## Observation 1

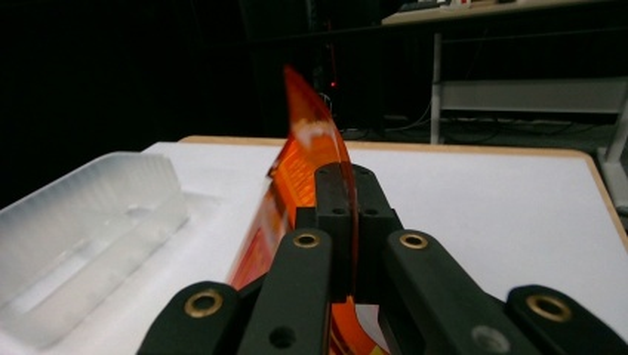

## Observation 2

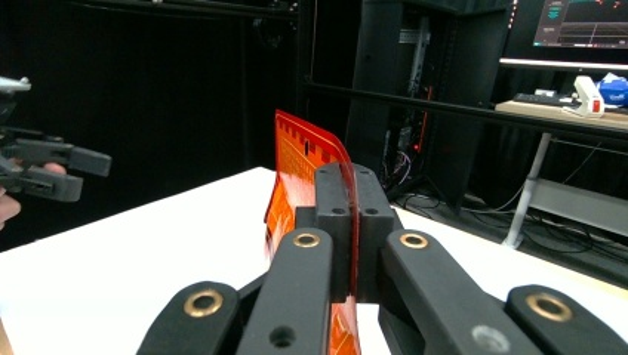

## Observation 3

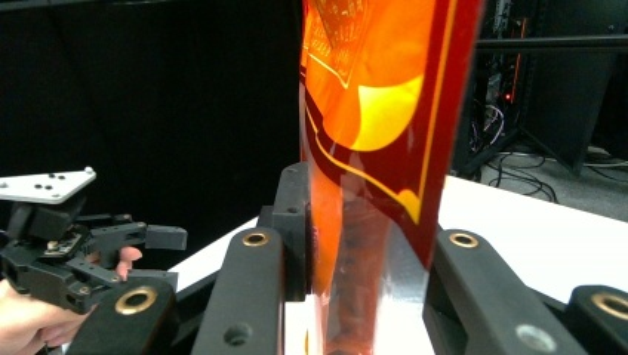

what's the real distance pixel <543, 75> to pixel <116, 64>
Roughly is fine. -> 179 centimeters or so.
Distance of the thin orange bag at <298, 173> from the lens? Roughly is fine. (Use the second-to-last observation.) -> About 18 centimeters from the camera.
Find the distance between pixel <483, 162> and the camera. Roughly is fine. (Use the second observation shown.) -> The camera is 192 centimeters from pixel <483, 162>.
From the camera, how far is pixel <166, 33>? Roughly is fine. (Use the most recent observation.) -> Estimated at 94 centimeters.
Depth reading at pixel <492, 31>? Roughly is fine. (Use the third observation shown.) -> About 168 centimeters from the camera.
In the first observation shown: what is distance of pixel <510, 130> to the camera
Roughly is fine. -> Close to 183 centimeters.
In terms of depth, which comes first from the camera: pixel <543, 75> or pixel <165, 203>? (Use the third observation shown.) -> Closer: pixel <165, 203>
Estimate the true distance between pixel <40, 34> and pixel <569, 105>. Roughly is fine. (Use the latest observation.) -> Roughly 187 centimeters.
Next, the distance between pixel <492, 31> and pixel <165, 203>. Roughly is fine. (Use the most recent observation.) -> They're about 178 centimeters apart.
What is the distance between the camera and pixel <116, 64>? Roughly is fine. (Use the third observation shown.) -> 88 centimeters, roughly.
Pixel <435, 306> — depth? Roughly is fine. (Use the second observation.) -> 5 centimeters, roughly.
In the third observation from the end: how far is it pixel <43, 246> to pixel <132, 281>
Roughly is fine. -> Approximately 14 centimeters.
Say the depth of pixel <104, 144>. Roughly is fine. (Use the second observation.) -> Pixel <104, 144> sits about 109 centimeters away.
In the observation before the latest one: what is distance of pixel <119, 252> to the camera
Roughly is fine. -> I'd say 46 centimeters.
